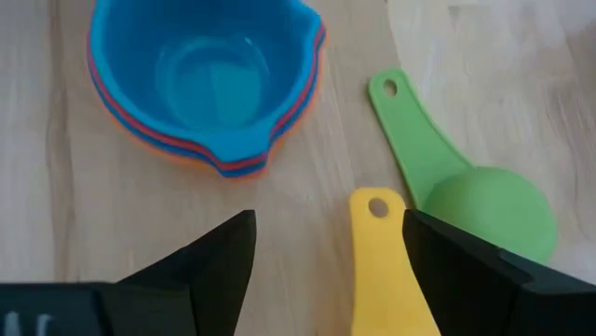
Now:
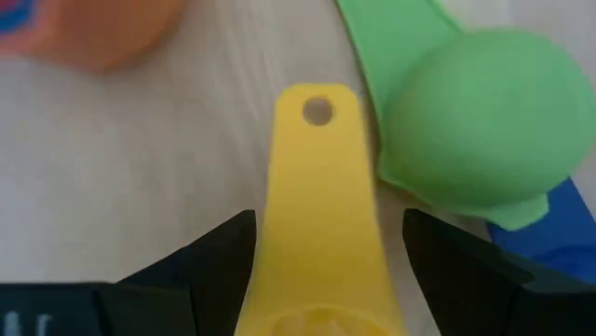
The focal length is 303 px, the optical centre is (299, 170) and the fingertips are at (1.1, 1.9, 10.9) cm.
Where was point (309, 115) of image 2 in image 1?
[373, 210]
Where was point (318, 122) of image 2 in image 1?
[379, 215]
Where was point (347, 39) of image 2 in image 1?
[393, 160]
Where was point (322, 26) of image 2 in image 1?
[376, 151]
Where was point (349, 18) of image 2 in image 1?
[395, 147]
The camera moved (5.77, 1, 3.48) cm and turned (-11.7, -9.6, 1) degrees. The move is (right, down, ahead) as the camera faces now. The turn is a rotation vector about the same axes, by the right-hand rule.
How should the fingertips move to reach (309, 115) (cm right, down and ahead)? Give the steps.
Same point in image 1: (373, 210)
Lens distortion: small
With the camera's turn undone = (373, 210) rotated by (11.7, 9.6, -1) degrees = (429, 146)
Shift in x = 429 − 309 = 120 px
Pixels from centre = 429 − 299 = 130 px
Depth = (focal length × move right − pixels from centre × move ahead) ÷ shift = (303 × 5.77 − 130 × 3.48) ÷ 120 = (1748.31 − 452.4) ÷ 120 = 1295.91 ÷ 120 = 10.8 cm
Right of the camera = (x − centre x) × depth ÷ focal length = (309 − 299) × 10.8 ÷ 303 = 0.4 cm
Down from the camera = (y − centre y) × depth ÷ focal length = (115 − 170) × 10.8 ÷ 303 = -2.0 cm
From the fingertips = (right, down, depth) − fingertips = (0.4, -2.0, 10.8) − (1.1, 1.9, 10.9) = (-0.7, -3.9, -0.1) cm
Would closing now pinch that exact spot? no
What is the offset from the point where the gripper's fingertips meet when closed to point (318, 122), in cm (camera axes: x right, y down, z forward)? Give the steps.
Same point in image 1: (379, 215)
Lens distortion: small
With the camera's turn undone = (379, 215) rotated by (11.7, 9.6, -1) degrees = (436, 152)
Shift in x = 436 − 318 = 118 px
Pixels from centre = 436 − 299 = 137 px
Depth = (focal length × move right − pixels from centre × move ahead) ÷ shift = (303 × 5.77 − 137 × 3.48) ÷ 118 = (1748.31 − 476.76) ÷ 118 = 1271.55 ÷ 118 = 10.8 cm
Right of the camera = (x − centre x) × depth ÷ focal length = (318 − 299) × 10.8 ÷ 303 = 0.7 cm
Down from the camera = (y − centre y) × depth ÷ focal length = (122 − 170) × 10.8 ÷ 303 = -1.7 cm
From the fingertips = (right, down, depth) − fingertips = (0.7, -1.7, 10.8) − (1.1, 1.9, 10.9) = (-0.4, -3.6, -0.1) cm
Would closing now pinch that exact spot? no
